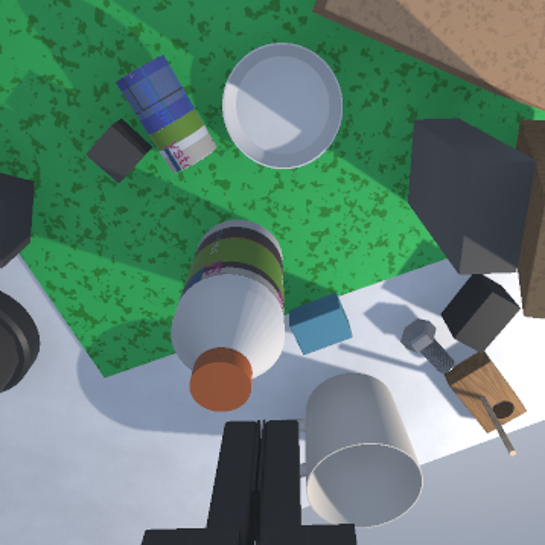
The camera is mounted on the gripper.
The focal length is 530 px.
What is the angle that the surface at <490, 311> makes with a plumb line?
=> 89°
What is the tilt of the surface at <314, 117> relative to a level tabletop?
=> 0°
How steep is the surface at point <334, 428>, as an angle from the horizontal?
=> 88°
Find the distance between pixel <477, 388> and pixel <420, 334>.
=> 7.9cm
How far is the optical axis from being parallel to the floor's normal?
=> 25°
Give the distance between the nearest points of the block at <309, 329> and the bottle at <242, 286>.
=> 2.4cm
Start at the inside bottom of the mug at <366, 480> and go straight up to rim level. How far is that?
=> 8.3cm
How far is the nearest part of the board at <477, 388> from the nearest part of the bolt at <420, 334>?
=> 1.4cm
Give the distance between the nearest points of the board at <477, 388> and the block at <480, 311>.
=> 2.7cm
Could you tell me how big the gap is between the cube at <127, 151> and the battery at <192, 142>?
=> 0.8cm
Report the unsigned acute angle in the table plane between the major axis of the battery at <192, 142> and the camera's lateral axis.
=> 62°
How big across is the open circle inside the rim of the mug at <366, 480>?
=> 8.4cm
